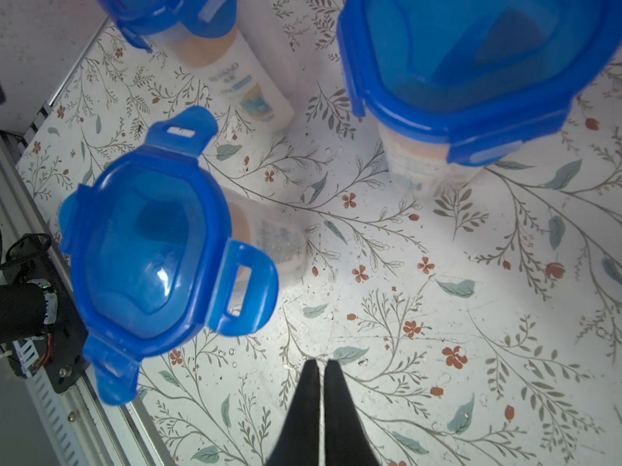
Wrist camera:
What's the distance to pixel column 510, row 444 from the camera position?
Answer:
0.19 meters.
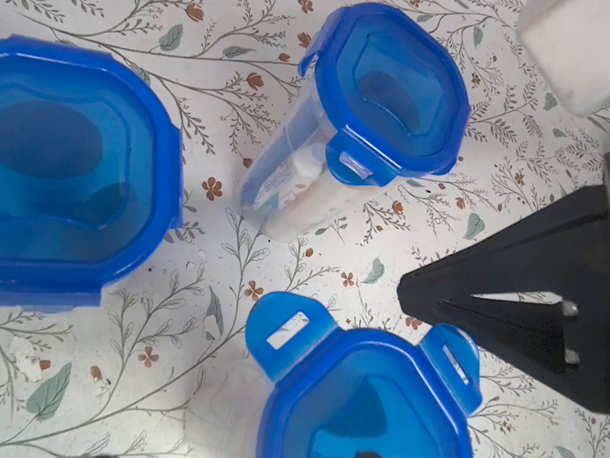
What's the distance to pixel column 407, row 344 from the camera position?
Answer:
0.15 meters.
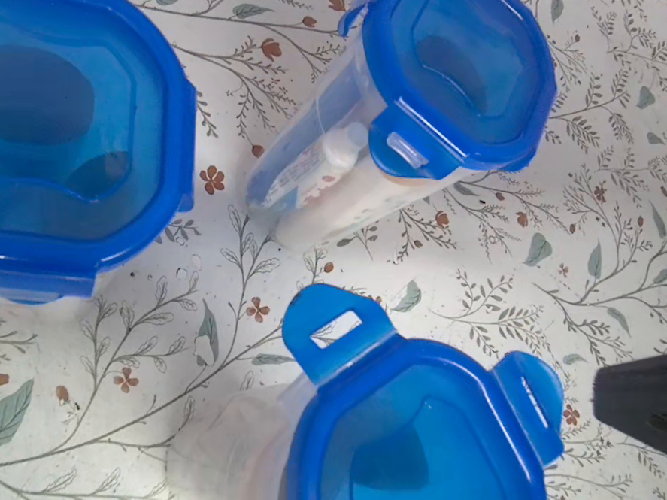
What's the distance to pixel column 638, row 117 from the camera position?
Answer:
0.52 meters.
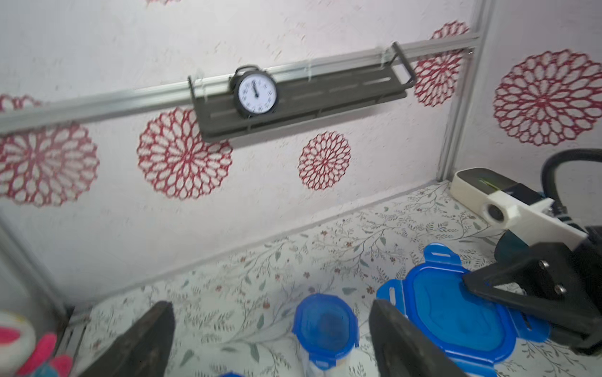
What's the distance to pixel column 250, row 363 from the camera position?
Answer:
0.44 meters.
